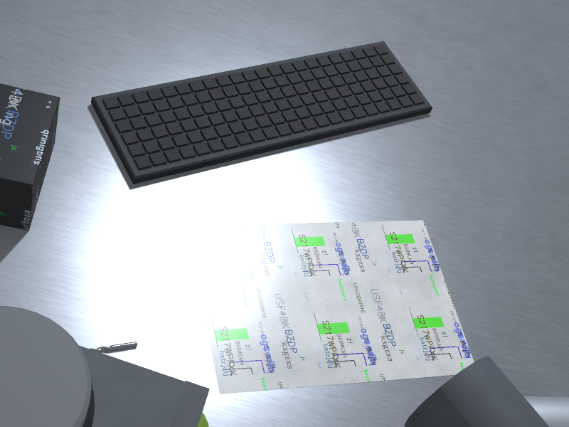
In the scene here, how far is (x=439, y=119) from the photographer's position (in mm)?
1335

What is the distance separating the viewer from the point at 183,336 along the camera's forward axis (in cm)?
103.0

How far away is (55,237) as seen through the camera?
1063 millimetres

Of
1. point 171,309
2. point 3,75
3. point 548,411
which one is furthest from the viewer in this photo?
point 3,75

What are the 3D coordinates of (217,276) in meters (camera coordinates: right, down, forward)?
(-0.073, 0.069, 1.087)

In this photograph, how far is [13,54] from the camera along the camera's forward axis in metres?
1.207

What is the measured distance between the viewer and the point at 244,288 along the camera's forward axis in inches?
42.75

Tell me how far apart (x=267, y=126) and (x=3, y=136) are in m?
0.336

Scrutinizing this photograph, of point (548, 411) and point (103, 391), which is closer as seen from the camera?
point (103, 391)

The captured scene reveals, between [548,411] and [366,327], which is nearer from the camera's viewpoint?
[548,411]

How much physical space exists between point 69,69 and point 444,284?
0.525 metres

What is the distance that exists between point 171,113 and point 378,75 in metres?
0.305

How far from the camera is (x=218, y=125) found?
3.937ft

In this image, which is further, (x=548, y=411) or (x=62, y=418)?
(x=548, y=411)

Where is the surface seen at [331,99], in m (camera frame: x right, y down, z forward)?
(0.061, -0.147, 1.283)

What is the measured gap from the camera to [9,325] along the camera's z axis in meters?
0.437

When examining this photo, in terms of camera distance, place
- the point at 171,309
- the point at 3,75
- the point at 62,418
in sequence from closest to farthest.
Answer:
the point at 62,418
the point at 171,309
the point at 3,75

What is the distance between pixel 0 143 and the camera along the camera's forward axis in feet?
3.345

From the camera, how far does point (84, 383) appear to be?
1.408ft

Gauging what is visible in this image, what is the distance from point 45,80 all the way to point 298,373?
18.61 inches

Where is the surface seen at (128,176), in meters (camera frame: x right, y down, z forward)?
(-0.180, -0.043, 1.139)

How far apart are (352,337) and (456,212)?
0.251 metres

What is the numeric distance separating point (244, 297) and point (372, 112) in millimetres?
342
